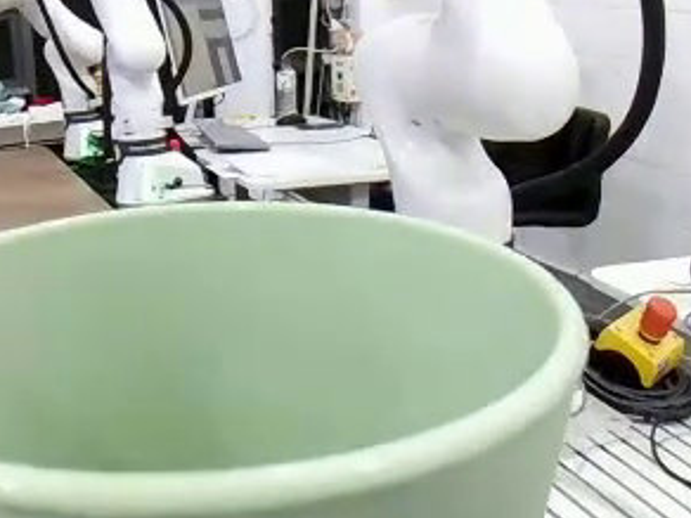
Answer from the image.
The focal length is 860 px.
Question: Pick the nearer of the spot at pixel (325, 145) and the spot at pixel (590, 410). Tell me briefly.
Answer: the spot at pixel (590, 410)

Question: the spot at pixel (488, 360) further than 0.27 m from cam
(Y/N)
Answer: N.

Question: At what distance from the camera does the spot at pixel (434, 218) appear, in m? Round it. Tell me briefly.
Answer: Approximately 0.79 m.

